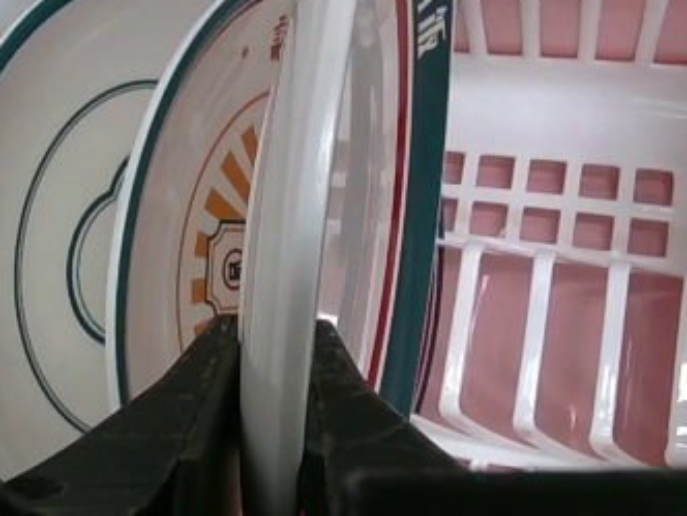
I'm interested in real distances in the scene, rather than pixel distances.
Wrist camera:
What's the distance between pixel 87,214 and pixel 656,463?
Around 0.19 m.
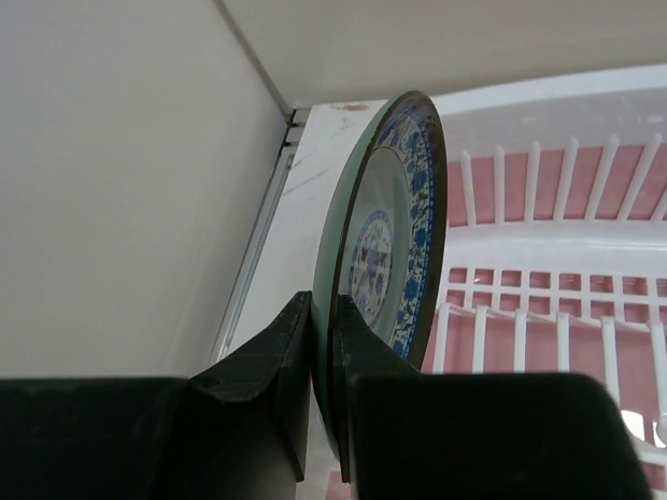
What's the distance between pixel 34,431 and pixel 507,105?
Around 0.24 m.
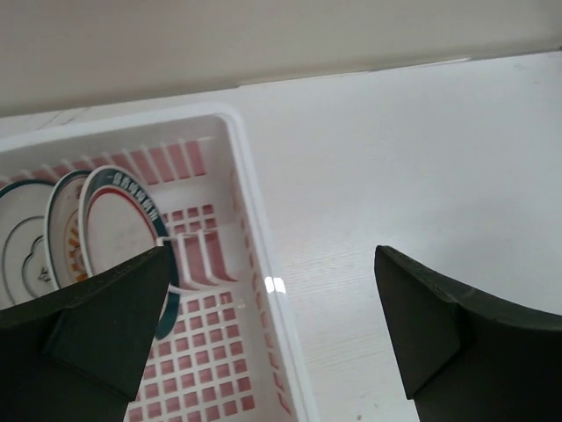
What's the distance between pixel 147,57 and pixel 205,404?
Around 0.44 m.
